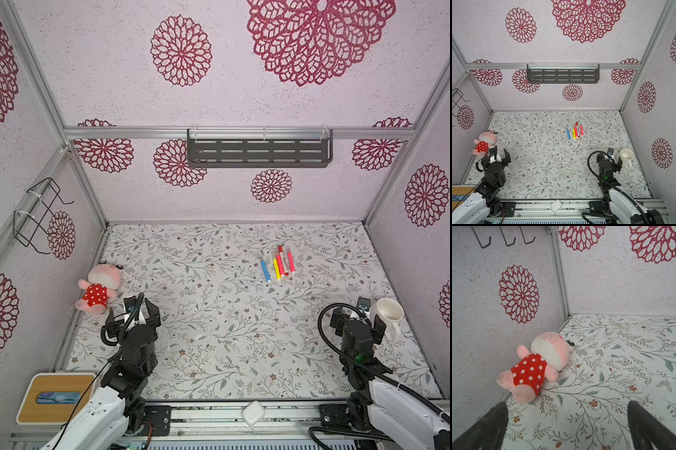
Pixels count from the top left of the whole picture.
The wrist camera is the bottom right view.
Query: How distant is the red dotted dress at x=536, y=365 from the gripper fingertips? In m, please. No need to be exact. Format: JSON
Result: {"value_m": 0.20}
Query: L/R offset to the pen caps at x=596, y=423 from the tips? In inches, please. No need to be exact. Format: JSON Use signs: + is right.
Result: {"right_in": 2}
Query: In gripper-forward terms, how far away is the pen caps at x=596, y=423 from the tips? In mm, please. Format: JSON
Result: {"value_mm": 76}
